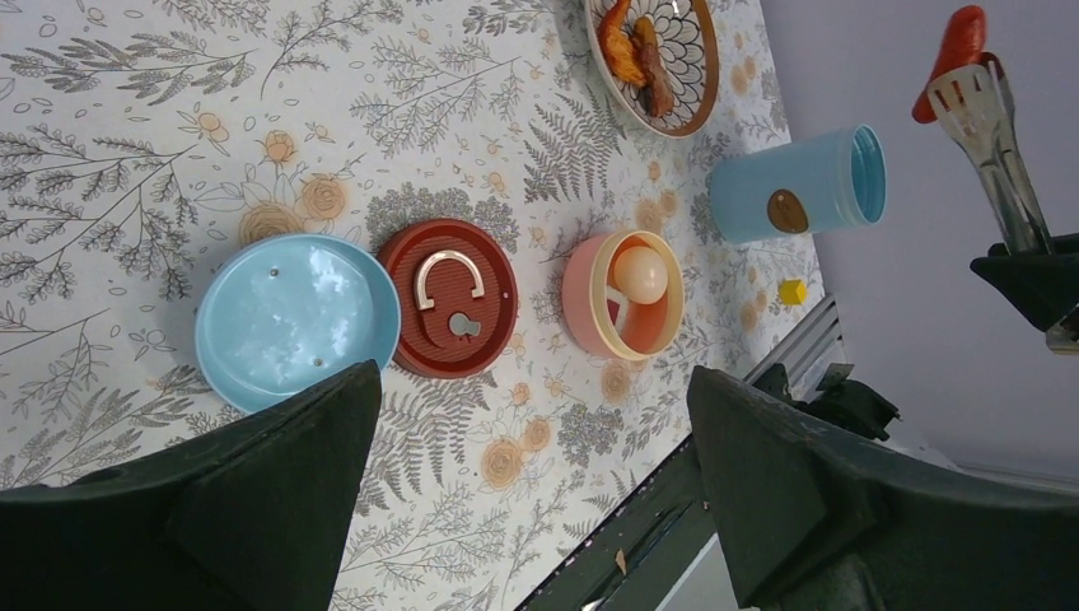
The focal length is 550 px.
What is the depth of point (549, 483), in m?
0.468
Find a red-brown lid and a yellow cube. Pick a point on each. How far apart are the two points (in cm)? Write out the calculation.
Red-brown lid: at (439, 255), depth: about 38.6 cm
Yellow cube: at (792, 287), depth: about 74.5 cm
Difference in the image plane: about 41.4 cm
Depth difference = 74.5 - 38.6 = 35.9 cm
Distance = sqrt(difference in the image plane^2 + depth difference^2) = sqrt(41.4^2 + 35.9^2) = 54.8 cm
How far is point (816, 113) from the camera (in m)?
0.779
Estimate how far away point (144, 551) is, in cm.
6.2
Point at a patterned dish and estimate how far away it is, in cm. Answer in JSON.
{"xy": [703, 69], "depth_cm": 59.9}
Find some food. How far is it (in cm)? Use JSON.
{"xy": [965, 35], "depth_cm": 41.6}
